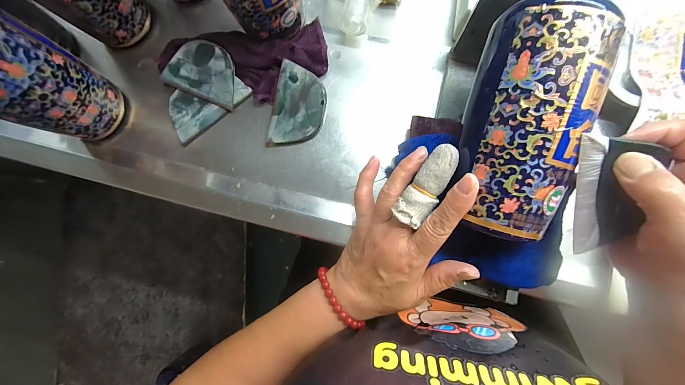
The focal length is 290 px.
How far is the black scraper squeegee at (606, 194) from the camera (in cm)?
20.0
